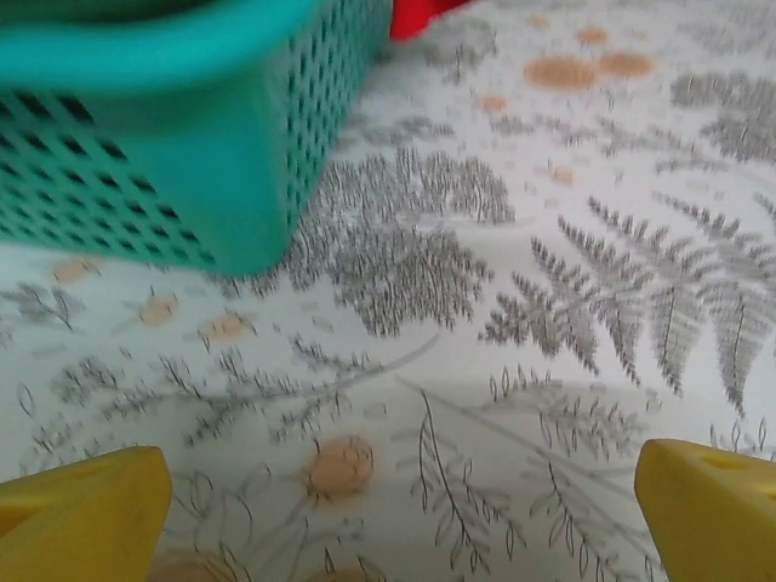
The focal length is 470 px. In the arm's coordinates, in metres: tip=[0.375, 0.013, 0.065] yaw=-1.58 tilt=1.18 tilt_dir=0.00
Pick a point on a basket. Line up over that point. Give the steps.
Basket: pixel (167, 140)
Spot straight below the gripper: (405, 528)
Gap right in the picture ~ -0.052 m
Gap up in the picture ~ 0.061 m
Picture right, in the arm's axes = (cos(yaw), sin(yaw)) = (cos(-1.58), sin(-1.58)) = (-0.009, -1.000)
Picture up, in the arm's axes = (-sin(yaw), cos(yaw)) = (1.000, -0.009)
Move = gap right * picture right + gap up * picture up = -0.052 * (-0.009, -1.000) + 0.061 * (1.000, -0.009) = (0.061, 0.051) m
Goal = tip + move = (0.375, 0.013) + (0.061, 0.051) = (0.436, 0.064) m
Distance to move = sqrt(0.061**2 + 0.051**2) = 0.080 m
Lined up to begin with (within 0.02 m)? 0.080 >= 0.02, so no
